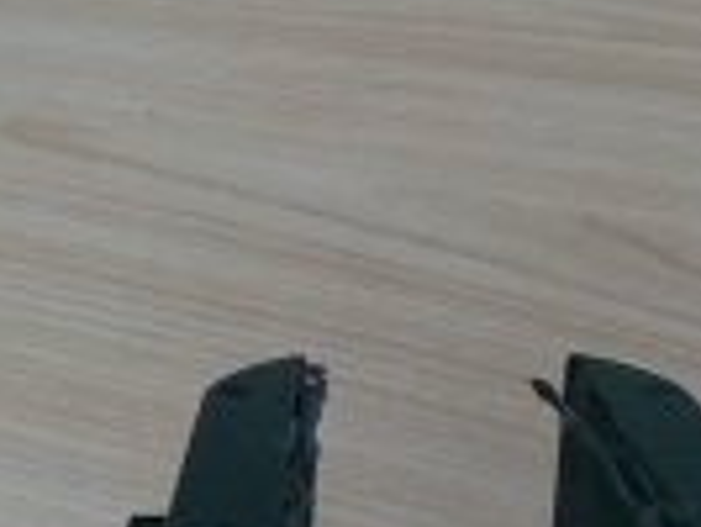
What distance is the spot at pixel column 366, row 408 from the camera at?
185 mm.
Please tell me the depth of the spot at pixel column 461, row 287 as seen from the camera.
About 201 mm.
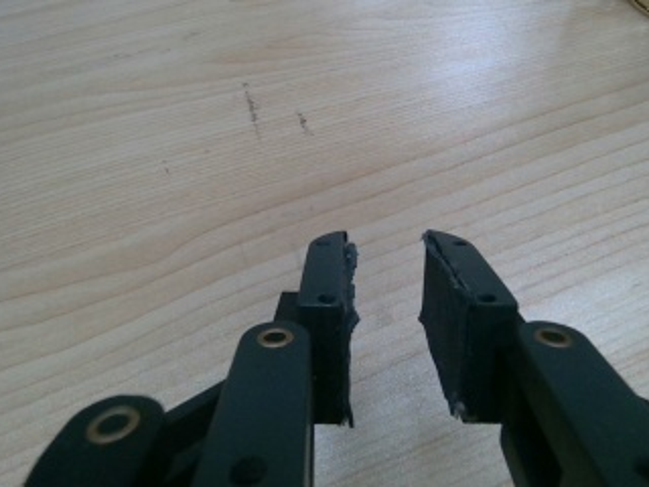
What distance is the spot at pixel column 78, row 258 from the camera at?
174 mm.
Please tell me the depth of the spot at pixel column 591, row 151 as seen from the camera.
About 176 mm.
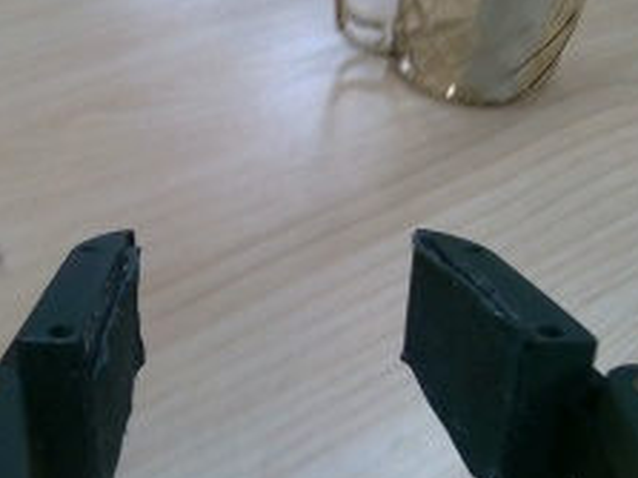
What distance is the spot at pixel column 178, row 87 from the camera at?
279 mm.
Please tell me the depth of the spot at pixel column 556, row 276 as seen from the camera.
About 223 mm.
